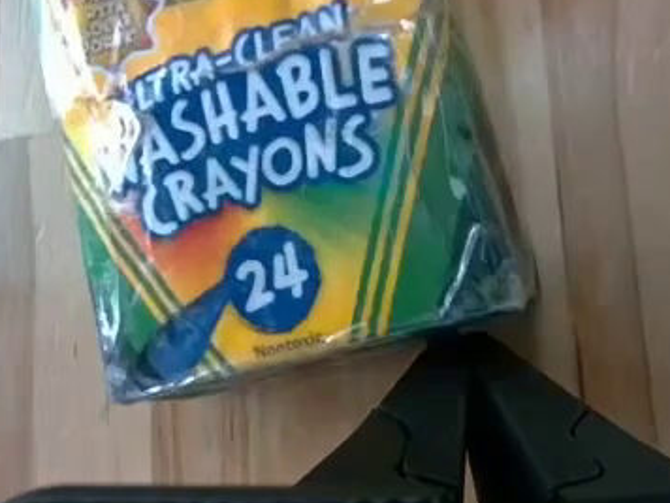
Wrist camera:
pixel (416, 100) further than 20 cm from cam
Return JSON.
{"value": false}

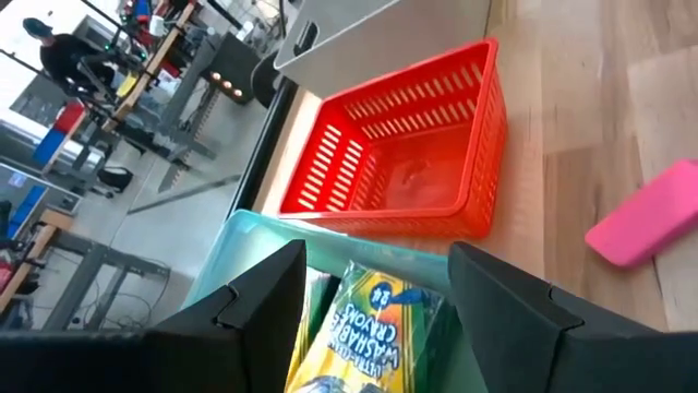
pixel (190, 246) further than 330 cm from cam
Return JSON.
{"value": false}

